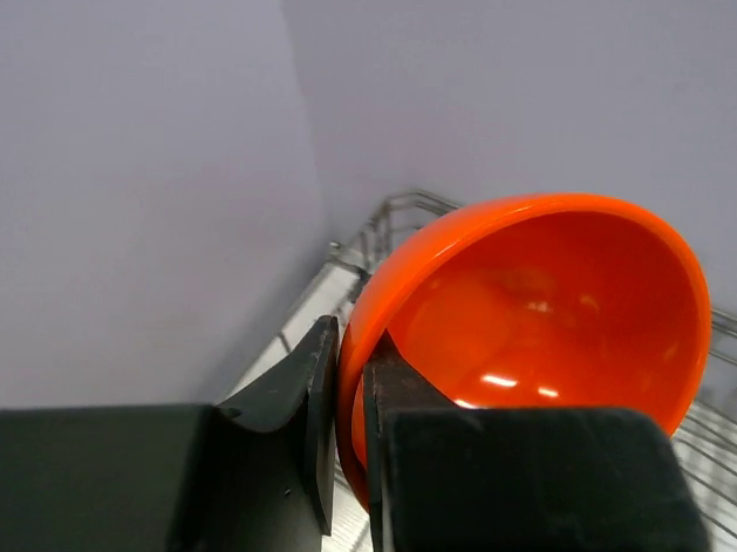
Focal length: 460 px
- the spot at pixel x=594, y=237 distance from lens: 13.6 centimeters
- the red-orange bowl at x=546, y=309 depth (from camera): 16.7 centimeters
- closer: the spot at pixel x=234, y=199 or the spot at pixel x=498, y=537: the spot at pixel x=498, y=537
- distance from the red-orange bowl at x=546, y=309 to the spot at pixel x=670, y=121: 25.6 centimeters
- the spot at pixel x=299, y=285 depth (from camera): 68.3 centimeters
- depth of the spot at pixel x=547, y=209: 10.7 centimeters
- spatial distance the spot at pixel x=299, y=285 to the spot at pixel x=594, y=237: 57.4 centimeters
- depth reading for the spot at pixel x=670, y=121: 32.8 centimeters
